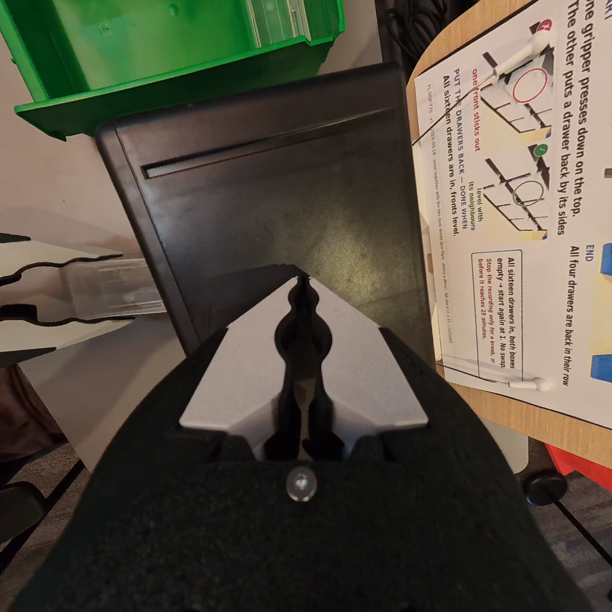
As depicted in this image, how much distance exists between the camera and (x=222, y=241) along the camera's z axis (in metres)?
0.142

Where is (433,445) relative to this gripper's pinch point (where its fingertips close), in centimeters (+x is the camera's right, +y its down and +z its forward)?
(3.0, 4.7, -9.3)

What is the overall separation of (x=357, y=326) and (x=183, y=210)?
0.110 m

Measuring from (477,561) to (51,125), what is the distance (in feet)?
1.284

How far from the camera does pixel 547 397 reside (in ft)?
0.717

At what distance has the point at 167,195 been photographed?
0.133 metres

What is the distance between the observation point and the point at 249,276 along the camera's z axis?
14.9cm

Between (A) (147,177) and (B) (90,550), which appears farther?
(A) (147,177)

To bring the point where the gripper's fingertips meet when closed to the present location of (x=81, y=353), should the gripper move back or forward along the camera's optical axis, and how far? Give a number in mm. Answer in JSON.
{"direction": "forward", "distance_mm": 211}

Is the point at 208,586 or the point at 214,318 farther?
the point at 214,318

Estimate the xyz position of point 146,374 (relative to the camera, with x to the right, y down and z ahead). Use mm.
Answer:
(-237, 102, 383)

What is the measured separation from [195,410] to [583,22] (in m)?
0.263

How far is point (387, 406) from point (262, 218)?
115 millimetres

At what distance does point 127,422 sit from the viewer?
0.211 feet

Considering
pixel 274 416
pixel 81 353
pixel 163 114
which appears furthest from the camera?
pixel 81 353

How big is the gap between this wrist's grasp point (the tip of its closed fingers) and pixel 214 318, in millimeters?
58

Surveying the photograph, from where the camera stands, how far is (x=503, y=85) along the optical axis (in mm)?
170

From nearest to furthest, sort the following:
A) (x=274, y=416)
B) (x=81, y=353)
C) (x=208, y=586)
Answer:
(x=208, y=586) < (x=274, y=416) < (x=81, y=353)

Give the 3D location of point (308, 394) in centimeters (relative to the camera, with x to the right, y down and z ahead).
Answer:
(0.1, 6.1, 17.5)

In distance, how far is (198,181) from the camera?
0.438ft

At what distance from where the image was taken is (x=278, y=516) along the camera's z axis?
0.045m

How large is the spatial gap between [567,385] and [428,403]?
8.81 inches

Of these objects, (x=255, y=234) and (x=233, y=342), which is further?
(x=255, y=234)

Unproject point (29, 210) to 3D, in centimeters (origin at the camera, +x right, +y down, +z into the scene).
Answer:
(-33.5, -11.6, 31.1)

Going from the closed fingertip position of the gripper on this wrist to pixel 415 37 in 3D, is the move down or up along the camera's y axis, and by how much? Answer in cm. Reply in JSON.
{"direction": "up", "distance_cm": 28.8}

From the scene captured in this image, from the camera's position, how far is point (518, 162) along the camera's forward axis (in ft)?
0.582

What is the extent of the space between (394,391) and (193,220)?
12.8cm
